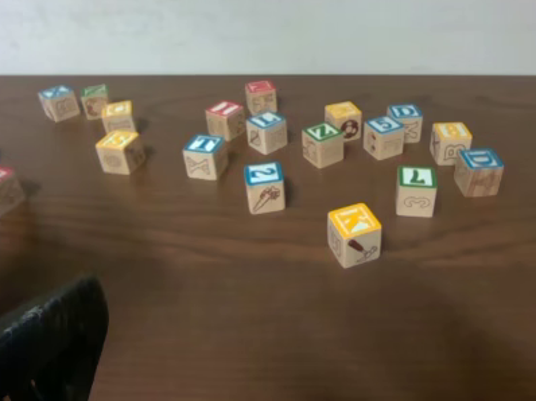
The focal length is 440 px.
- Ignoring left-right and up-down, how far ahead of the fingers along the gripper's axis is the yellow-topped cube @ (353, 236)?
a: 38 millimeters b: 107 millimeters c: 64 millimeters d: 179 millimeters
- d
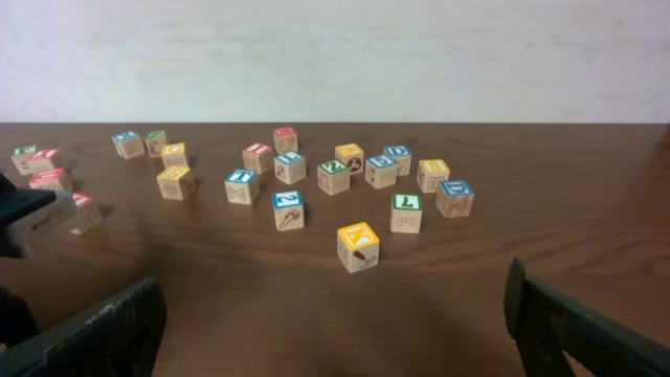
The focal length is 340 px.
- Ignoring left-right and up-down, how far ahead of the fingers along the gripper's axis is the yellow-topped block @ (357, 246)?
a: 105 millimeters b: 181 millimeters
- b
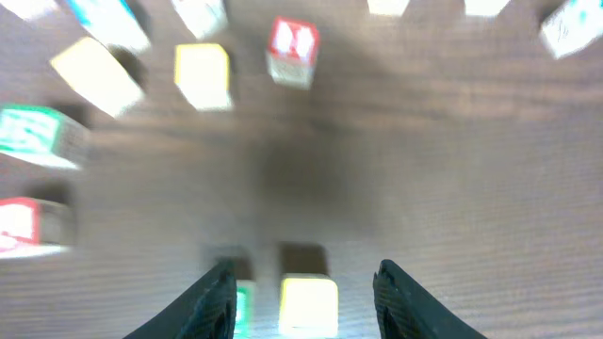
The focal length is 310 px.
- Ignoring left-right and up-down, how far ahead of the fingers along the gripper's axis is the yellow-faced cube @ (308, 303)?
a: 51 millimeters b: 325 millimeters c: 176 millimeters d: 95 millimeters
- a
